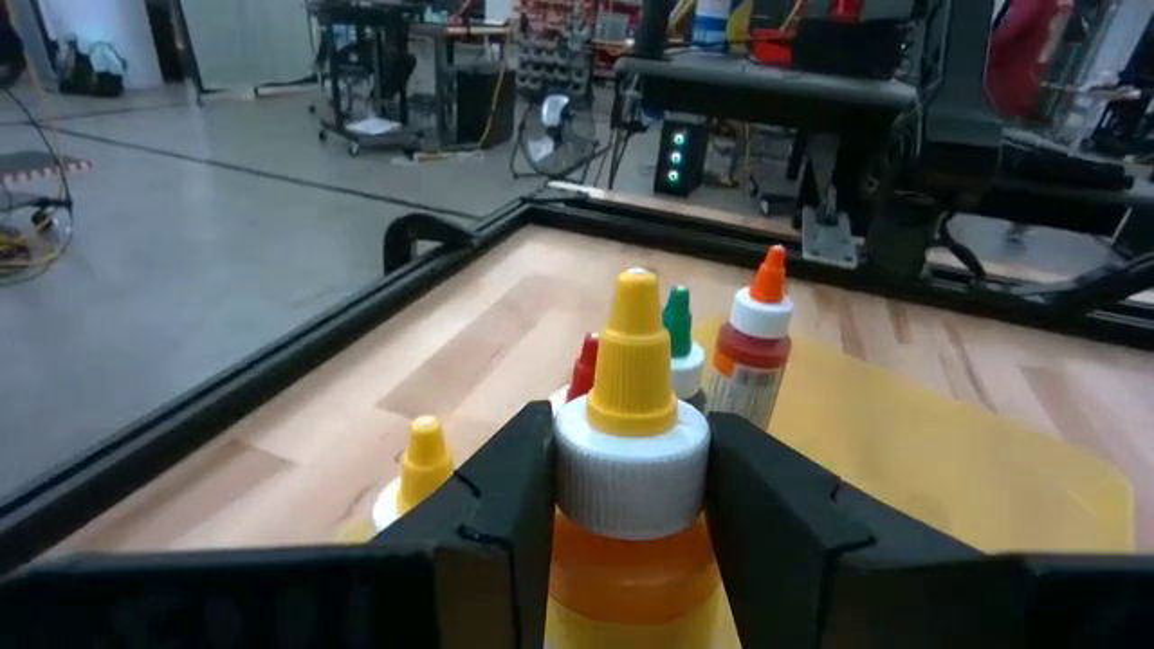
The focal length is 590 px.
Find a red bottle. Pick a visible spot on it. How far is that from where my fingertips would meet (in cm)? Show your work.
Where the fingertips would meet: at (636, 432), depth ≈ 11.0 cm
Red bottle: at (751, 350), depth ≈ 26.7 cm
Forward = object depth - fingertip depth = 26.7 - 11.0 = 15.7 cm
Right of the fingertips ≈ 6.7 cm
Down from the fingertips ≈ -1.0 cm
Distance = √(forward² + right² + down²) = √(15.7² + 6.7² + (-1.0)²) = 17.1 cm
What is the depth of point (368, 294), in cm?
41.0
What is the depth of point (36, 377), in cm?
160.4
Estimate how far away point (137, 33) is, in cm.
462.9
